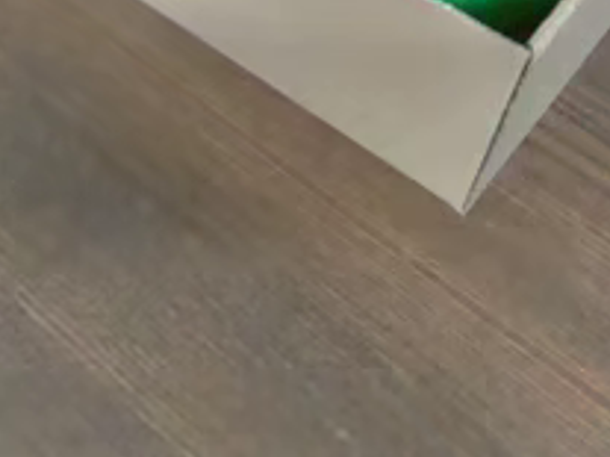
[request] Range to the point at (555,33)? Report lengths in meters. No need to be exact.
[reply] Around 0.27 m.
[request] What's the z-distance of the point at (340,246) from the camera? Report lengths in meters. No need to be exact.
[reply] Maybe 0.35 m.
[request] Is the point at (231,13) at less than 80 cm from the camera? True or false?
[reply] true
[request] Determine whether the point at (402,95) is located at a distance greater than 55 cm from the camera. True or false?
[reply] false
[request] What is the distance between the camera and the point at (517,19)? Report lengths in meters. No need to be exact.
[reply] Approximately 0.34 m.
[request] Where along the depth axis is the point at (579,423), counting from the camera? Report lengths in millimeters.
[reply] Approximately 329 mm.
